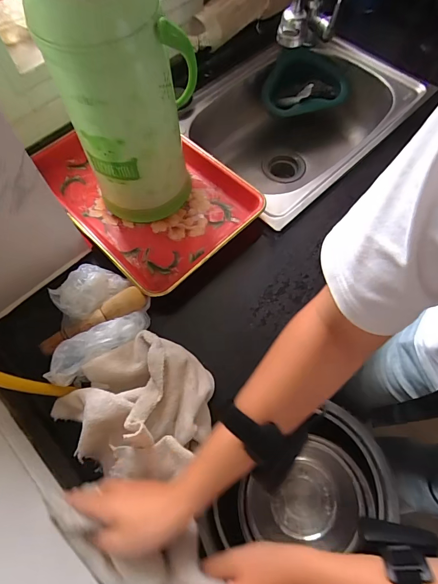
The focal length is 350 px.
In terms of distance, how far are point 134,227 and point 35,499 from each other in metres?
0.423

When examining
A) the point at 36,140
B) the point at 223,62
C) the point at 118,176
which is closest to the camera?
the point at 118,176

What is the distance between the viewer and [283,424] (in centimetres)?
33.1

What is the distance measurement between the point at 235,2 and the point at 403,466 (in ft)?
3.287

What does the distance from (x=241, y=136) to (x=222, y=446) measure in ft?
2.547

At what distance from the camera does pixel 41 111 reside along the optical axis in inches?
24.73

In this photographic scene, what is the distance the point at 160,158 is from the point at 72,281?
0.741 ft

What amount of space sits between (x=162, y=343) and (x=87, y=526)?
208 millimetres

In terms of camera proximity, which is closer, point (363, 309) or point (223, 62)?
point (363, 309)

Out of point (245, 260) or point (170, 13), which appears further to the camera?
point (170, 13)

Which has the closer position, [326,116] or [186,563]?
[186,563]

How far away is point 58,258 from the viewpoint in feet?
1.894

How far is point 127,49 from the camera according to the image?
38.6 cm

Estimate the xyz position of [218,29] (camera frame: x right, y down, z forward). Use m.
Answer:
(-0.002, -0.526, 0.703)

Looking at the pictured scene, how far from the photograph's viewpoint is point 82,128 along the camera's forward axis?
1.559 ft

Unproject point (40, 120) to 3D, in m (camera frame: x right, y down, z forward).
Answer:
(-0.326, -0.312, 0.640)

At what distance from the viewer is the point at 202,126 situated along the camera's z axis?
88.2 centimetres

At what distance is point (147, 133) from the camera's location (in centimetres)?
48.6

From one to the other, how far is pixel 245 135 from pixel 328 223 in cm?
41.7

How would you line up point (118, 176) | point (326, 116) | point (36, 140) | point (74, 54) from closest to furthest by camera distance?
1. point (74, 54)
2. point (118, 176)
3. point (36, 140)
4. point (326, 116)

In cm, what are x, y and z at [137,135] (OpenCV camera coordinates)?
(-11.2, -21.4, 48.2)

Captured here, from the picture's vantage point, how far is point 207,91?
77.7 cm

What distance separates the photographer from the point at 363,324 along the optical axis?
0.962ft
